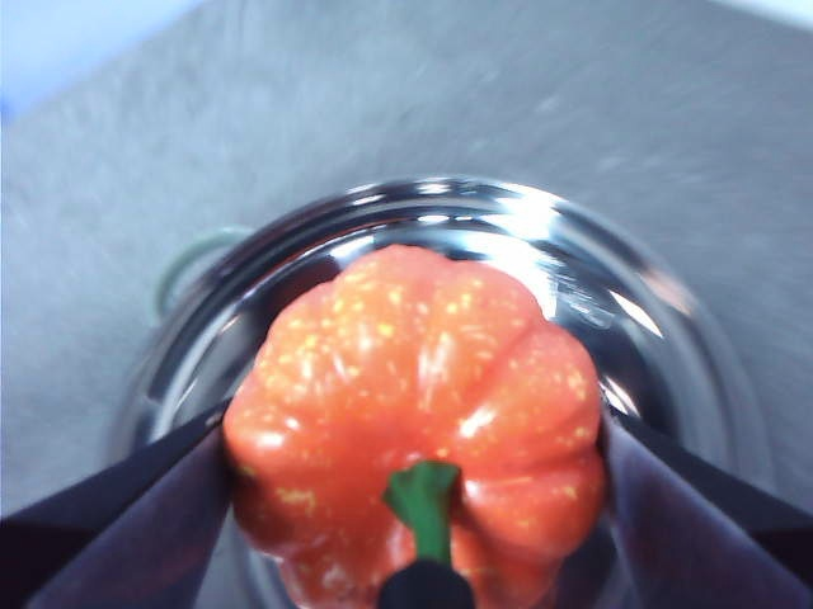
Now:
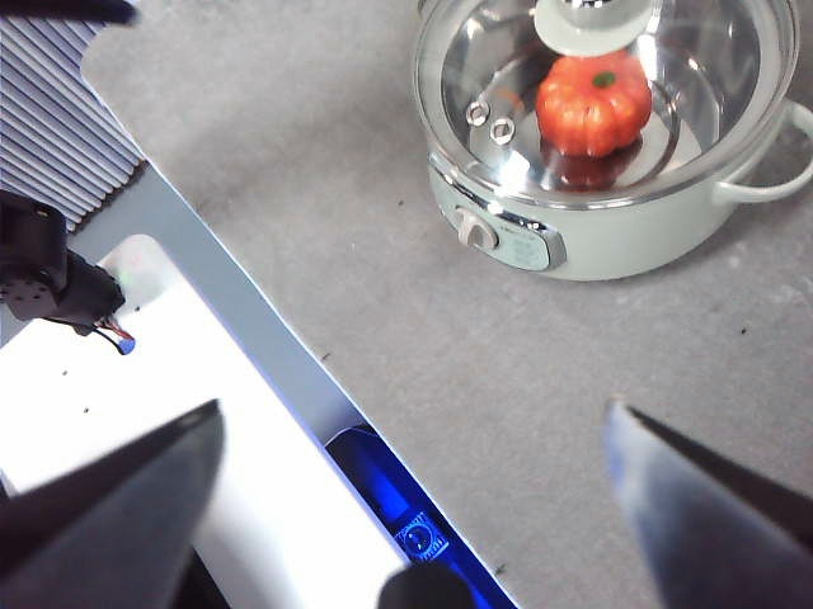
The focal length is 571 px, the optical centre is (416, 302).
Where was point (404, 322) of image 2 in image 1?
out of view
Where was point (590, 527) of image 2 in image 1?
out of view
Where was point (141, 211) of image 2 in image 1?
out of view
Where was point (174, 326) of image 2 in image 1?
out of view
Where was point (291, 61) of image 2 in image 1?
[57, 301]
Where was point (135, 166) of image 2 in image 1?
out of view
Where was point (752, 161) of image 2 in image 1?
out of view
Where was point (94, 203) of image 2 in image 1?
out of view
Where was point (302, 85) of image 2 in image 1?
[65, 339]
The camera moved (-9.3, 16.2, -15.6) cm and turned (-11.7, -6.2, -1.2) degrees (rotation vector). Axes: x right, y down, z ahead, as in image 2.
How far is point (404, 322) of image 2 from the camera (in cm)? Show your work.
Match in image 1: out of view, so can't triangulate
Depth ≈ 48.9 cm
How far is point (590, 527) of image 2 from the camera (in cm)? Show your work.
Match in image 1: out of view, so can't triangulate
Depth ≈ 40.2 cm
